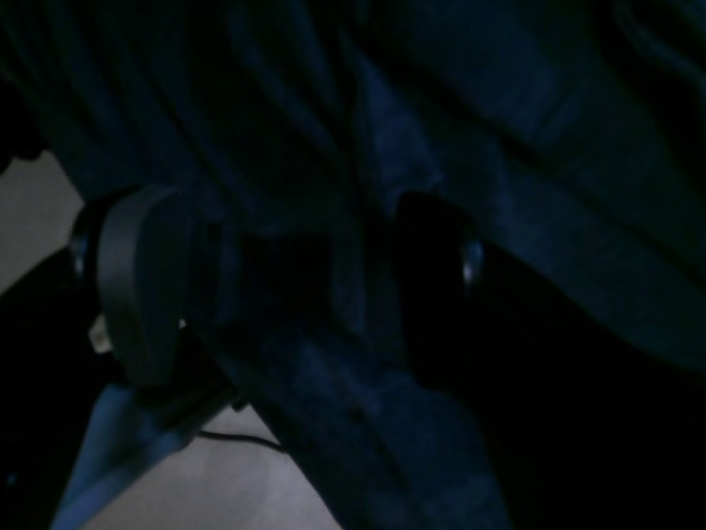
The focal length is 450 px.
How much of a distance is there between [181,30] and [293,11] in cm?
4.7

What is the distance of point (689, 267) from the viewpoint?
0.500ft

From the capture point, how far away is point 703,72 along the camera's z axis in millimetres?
143

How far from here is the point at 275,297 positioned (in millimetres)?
174

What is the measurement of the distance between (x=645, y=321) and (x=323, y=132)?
0.393 ft

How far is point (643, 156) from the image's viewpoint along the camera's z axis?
0.149 metres

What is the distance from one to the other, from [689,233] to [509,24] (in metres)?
0.083

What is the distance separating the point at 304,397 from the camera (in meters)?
0.174

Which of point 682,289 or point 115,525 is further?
point 115,525

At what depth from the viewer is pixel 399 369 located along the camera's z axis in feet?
0.553

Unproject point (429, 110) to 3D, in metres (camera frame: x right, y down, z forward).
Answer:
(0.025, -0.052, 0.157)

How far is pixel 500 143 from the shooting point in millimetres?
154

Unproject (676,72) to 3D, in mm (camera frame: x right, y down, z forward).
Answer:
(92, -56, 145)

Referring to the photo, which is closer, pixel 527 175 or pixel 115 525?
pixel 527 175

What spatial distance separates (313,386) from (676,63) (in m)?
0.153

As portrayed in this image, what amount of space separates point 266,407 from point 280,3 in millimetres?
152

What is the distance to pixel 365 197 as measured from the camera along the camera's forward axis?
0.530ft

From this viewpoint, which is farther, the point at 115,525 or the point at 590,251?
the point at 115,525

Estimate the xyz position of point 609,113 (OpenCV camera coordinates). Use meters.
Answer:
(0.076, -0.046, 0.149)

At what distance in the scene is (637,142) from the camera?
149 mm

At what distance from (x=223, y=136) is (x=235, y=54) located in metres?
0.030
